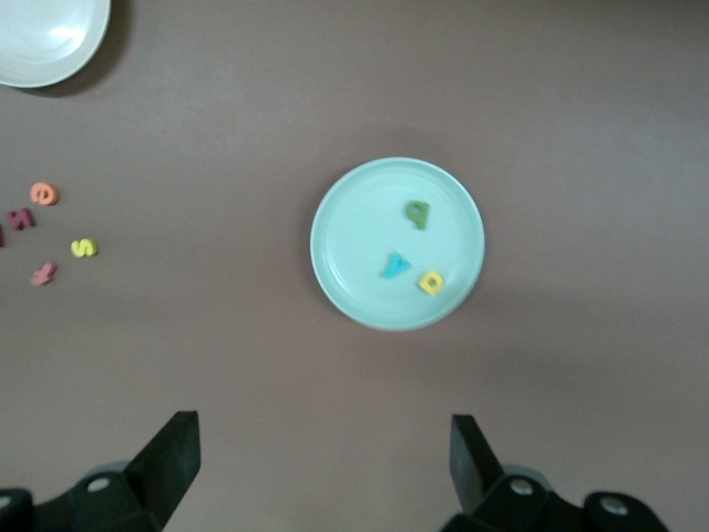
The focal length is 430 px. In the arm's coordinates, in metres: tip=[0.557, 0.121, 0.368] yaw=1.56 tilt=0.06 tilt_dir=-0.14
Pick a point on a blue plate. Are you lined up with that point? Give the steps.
Blue plate: pixel (362, 226)
Where the gripper would land: (347, 267)
Error right in the picture: about 0.019 m
Error up in the picture: about 0.048 m
Picture right, in the arm's axes = (cos(yaw), sin(yaw)) = (cos(1.56), sin(1.56)) = (0.011, 1.000)
Picture up, in the arm's axes = (-sin(yaw), cos(yaw)) = (-1.000, 0.011)
Move = error right * picture right + error up * picture up = 0.019 * (0.011, 1.000) + 0.048 * (-1.000, 0.011) = (-0.048, 0.020) m
Target = tip + move = (0.557, 0.121) + (-0.048, 0.020) = (0.509, 0.141) m
Distance to move = sqrt((-0.048)^2 + 0.020^2) = 0.052 m
Lined up (within 0.02 m)? 0.052 >= 0.02, so no
